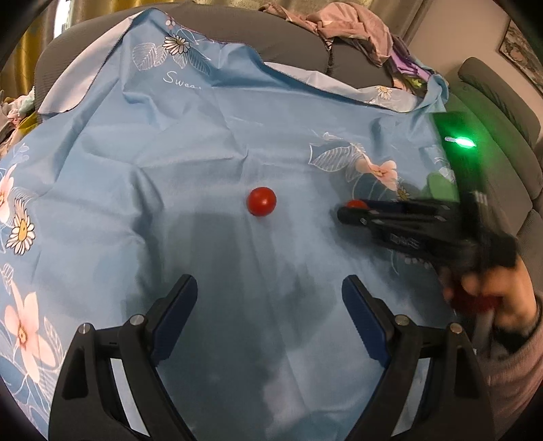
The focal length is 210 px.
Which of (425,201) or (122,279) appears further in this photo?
(425,201)

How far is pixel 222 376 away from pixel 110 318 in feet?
0.293

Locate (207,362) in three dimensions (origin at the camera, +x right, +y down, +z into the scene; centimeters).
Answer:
(-4.5, 9.9, 11.7)

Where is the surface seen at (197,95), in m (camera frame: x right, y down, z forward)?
(-0.125, -0.211, 0.286)

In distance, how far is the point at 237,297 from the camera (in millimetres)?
153

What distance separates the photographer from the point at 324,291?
0.176 metres

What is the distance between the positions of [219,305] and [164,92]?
353 mm

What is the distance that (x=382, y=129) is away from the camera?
0.395m

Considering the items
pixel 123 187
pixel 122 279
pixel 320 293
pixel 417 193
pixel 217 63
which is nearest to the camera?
pixel 122 279

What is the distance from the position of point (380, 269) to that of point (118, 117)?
1.331 feet

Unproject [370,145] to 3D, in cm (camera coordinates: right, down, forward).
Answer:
(19.3, -15.1, 36.0)

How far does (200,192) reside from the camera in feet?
0.623

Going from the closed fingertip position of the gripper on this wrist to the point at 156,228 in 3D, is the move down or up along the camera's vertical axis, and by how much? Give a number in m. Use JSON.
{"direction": "up", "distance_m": 0.029}

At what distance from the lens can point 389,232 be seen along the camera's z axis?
0.129 m

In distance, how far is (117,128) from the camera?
205 millimetres

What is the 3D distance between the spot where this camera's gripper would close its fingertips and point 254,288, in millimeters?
39

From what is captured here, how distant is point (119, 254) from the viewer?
11.4 centimetres

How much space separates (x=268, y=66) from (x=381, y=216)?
402mm

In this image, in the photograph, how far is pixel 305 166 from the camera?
0.239 metres

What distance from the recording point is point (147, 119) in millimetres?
227

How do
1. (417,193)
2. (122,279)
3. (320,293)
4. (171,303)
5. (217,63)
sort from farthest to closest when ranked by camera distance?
(417,193), (217,63), (320,293), (122,279), (171,303)

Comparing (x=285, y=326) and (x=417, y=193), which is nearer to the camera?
(x=285, y=326)

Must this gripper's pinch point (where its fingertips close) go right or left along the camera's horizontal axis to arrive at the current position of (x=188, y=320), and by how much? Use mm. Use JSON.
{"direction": "left", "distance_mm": 60}

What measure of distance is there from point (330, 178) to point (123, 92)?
35.8cm

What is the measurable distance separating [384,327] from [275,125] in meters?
0.304

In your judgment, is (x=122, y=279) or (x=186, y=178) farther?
(x=186, y=178)

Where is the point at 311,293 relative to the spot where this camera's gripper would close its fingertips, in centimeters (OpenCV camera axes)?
(3.4, 2.7, 4.1)
